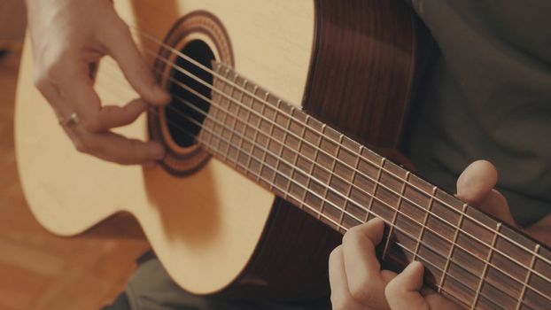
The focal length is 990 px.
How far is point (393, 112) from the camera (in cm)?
71.3
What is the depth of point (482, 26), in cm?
67.8
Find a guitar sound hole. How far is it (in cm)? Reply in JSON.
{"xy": [184, 98], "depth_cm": 78.8}
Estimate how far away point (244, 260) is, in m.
0.727
